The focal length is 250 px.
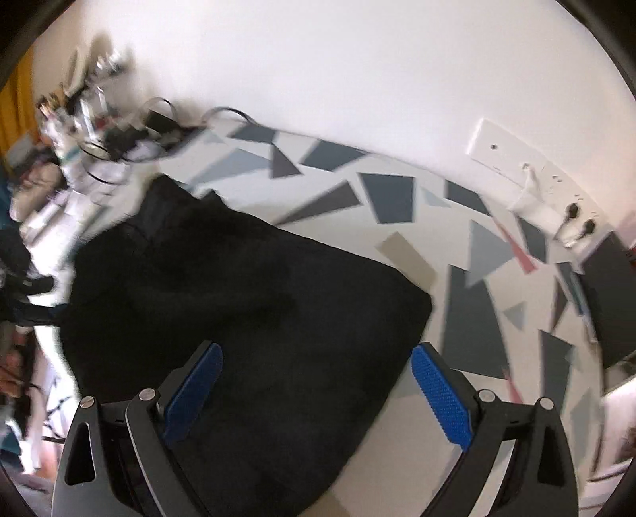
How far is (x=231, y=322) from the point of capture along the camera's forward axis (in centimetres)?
18.9

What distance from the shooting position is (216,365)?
10.6 cm

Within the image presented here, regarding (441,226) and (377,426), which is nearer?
(377,426)

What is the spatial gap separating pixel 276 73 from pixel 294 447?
578 millimetres

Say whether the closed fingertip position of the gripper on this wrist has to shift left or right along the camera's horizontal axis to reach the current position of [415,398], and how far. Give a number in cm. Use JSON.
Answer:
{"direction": "right", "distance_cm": 9.1}

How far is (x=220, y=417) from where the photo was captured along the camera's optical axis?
15.0 cm

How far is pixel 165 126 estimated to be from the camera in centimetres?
45.4

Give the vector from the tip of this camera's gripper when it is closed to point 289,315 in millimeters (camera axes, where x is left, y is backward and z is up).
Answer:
(23, -73, -1)

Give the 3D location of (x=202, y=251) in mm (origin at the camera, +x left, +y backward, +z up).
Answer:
(103, -205, 18)

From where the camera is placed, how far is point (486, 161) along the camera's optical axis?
0.354 metres

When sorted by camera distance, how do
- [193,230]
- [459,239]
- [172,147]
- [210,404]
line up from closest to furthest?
[210,404] → [193,230] → [459,239] → [172,147]

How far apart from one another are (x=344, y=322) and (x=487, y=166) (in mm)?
430

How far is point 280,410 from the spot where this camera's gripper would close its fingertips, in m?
0.077

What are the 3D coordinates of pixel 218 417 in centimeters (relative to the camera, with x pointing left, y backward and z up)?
(7.4, -15.0, -11.0)

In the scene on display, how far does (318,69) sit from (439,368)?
19.47 inches

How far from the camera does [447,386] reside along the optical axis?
74mm

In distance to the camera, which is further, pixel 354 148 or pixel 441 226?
pixel 354 148

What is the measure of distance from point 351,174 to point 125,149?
0.531m

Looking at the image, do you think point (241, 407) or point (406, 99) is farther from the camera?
point (406, 99)

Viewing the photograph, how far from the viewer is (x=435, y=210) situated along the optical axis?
351mm

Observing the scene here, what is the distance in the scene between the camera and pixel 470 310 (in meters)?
0.250

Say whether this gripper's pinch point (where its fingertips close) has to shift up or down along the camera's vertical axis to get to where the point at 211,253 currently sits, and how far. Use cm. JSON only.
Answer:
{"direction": "up", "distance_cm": 5.2}

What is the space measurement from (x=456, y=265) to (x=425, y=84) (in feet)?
1.039

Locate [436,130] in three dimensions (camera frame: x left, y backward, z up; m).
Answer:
(-0.225, -0.359, 0.262)

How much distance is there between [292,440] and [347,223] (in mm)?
259

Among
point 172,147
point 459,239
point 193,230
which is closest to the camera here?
point 193,230

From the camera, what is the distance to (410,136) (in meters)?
0.392
